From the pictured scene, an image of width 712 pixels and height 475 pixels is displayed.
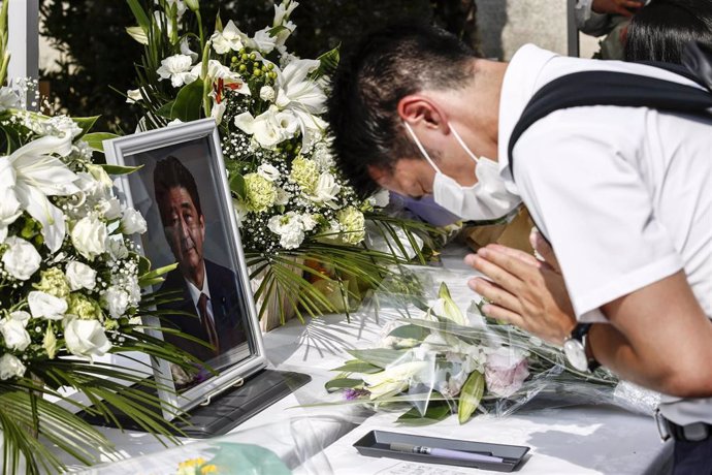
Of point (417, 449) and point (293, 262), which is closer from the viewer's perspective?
point (417, 449)

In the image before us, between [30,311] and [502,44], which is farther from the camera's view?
[502,44]

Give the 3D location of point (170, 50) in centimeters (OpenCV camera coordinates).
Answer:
(-38, -39, 206)

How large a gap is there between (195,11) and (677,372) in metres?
1.36

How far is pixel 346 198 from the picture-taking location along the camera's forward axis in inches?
85.7

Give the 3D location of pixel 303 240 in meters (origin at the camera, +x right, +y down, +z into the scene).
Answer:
(-0.11, 0.01, 2.11)

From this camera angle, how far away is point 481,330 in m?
1.65

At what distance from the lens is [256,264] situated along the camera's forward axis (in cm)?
206

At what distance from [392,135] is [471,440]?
56 cm

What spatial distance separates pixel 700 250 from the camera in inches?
42.9

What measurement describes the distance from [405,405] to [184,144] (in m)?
0.59

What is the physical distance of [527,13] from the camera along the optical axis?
477 cm

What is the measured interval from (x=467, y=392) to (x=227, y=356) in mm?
434

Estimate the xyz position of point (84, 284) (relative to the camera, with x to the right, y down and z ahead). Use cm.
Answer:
(-38, 7, 141)

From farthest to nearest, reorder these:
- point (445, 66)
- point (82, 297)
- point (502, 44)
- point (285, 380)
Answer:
point (502, 44) → point (285, 380) → point (82, 297) → point (445, 66)

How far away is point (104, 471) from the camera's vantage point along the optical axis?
41.8 inches

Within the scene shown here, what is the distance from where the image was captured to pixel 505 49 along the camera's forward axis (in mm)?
5012

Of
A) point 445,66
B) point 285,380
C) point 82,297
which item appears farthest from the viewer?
point 285,380

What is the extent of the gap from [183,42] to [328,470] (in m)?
1.20

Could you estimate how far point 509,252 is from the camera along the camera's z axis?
126 centimetres

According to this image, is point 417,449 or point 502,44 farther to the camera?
point 502,44

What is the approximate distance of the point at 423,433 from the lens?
1578mm

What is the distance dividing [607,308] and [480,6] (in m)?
4.12
